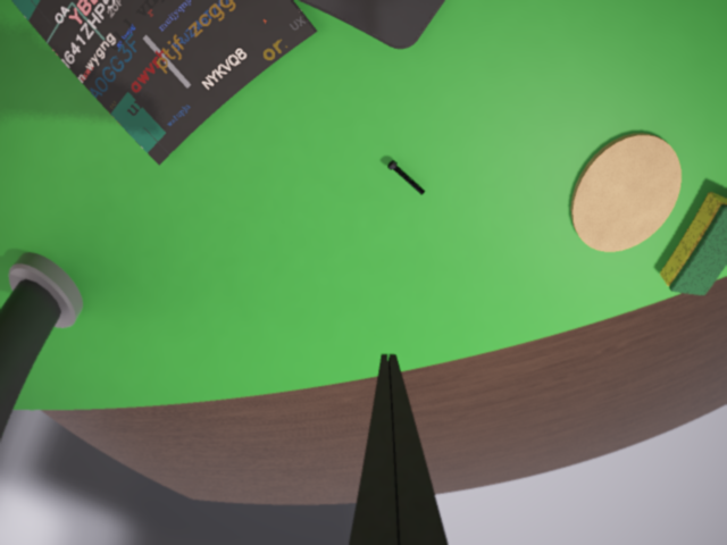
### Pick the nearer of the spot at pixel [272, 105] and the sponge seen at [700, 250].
The spot at pixel [272, 105].

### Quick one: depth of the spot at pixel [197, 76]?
16.9 cm.

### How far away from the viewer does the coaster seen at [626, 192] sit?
21.6 cm.

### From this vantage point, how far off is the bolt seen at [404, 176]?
21.7 cm.

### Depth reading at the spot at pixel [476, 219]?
24.2 cm.

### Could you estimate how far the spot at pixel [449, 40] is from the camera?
16.6 cm.

